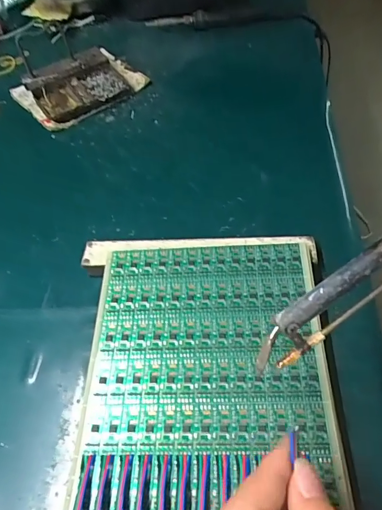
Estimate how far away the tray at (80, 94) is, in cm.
51.7
